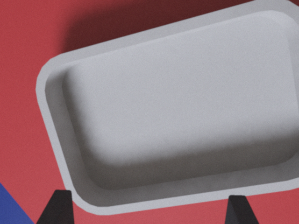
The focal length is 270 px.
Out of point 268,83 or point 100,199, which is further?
point 100,199

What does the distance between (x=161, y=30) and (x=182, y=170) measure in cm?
11.1

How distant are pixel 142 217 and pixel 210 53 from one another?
15.1 centimetres

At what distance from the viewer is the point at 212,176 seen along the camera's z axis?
21.2 centimetres

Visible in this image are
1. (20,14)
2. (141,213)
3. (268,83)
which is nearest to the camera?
(268,83)

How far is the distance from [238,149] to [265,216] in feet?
0.207

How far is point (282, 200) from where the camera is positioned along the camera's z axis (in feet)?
0.702

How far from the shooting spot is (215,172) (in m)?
0.214

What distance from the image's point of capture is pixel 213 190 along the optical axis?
0.192m

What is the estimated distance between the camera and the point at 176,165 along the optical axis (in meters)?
0.218

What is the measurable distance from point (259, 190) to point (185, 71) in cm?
9.9

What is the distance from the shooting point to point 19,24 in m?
0.217

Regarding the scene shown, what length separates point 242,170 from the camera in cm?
20.9

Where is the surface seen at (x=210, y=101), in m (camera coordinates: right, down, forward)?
(0.046, -0.008, 0.203)

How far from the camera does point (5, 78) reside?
0.229 meters

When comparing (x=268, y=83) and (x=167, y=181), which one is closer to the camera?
(x=268, y=83)

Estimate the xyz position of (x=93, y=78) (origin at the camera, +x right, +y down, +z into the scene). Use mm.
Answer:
(-45, -27, 214)
